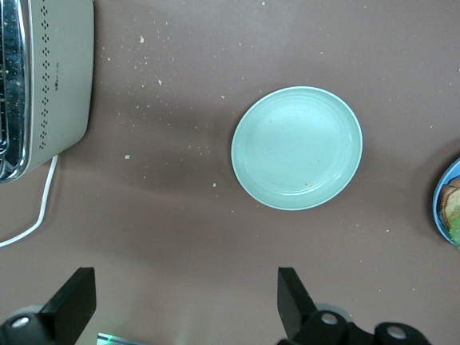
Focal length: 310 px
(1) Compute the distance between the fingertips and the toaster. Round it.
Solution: Around 28cm
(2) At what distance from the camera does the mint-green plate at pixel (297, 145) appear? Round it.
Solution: Around 49cm
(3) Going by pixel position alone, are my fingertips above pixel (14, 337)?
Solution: Yes
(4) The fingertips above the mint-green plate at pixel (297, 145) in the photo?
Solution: No
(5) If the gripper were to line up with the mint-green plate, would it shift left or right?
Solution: Right
